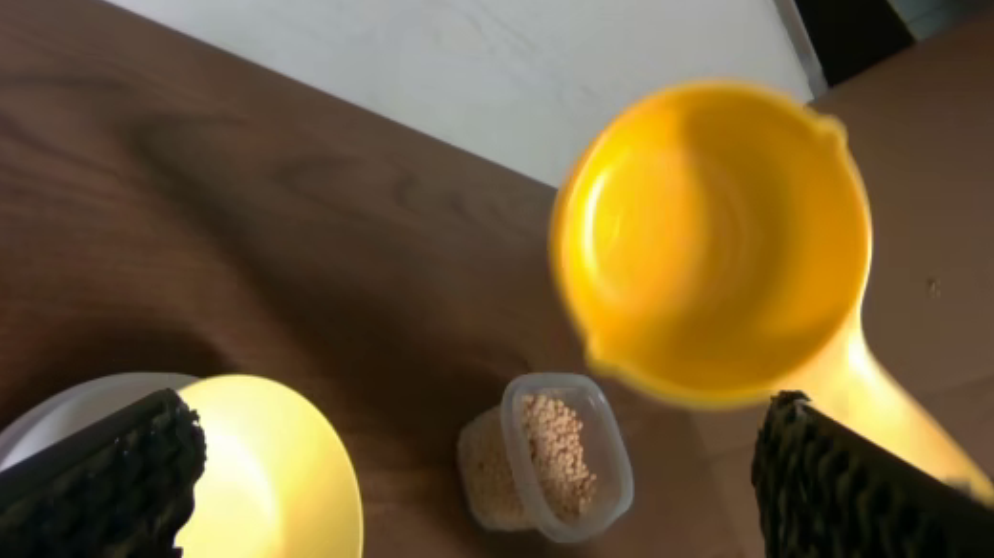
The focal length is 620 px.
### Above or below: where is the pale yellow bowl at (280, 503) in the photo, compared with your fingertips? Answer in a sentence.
The pale yellow bowl at (280, 503) appears below the fingertips in the photo.

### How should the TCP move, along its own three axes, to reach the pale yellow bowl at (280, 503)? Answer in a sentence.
In the end effector's own frame, reaching the pale yellow bowl at (280, 503) takes a move of 9.6 cm left, 17.6 cm down and 12.8 cm forward.

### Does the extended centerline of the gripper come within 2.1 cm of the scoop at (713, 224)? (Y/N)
N.

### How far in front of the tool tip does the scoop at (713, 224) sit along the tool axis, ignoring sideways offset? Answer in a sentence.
The approach depth from the fingertips to the scoop at (713, 224) is about 4.9 cm.

